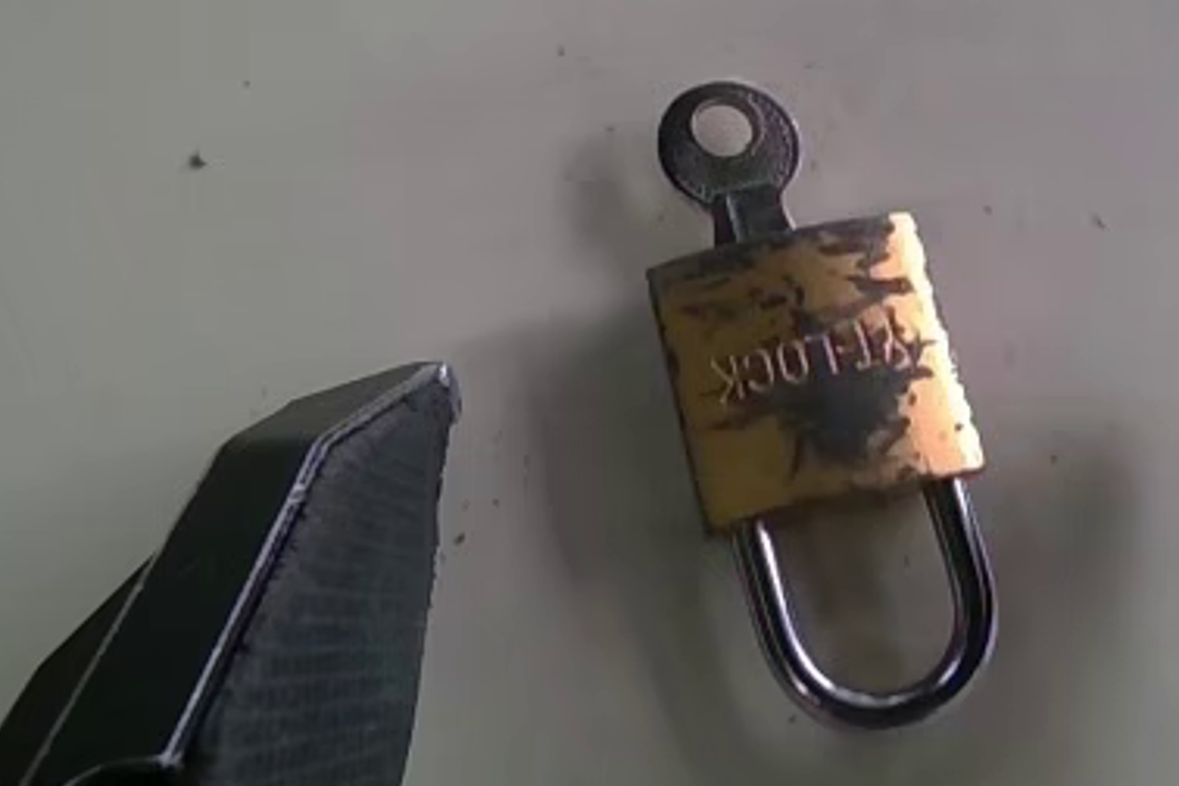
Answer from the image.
Depth reading at the padlock located at [806, 347]?
Answer:
Around 10.0 cm.
Any idea how wide the padlock located at [806, 347] is?
Answer:
Around 2.3 cm.
Okay, and how long is the padlock located at [806, 347]?
Answer:
Around 5.8 cm.
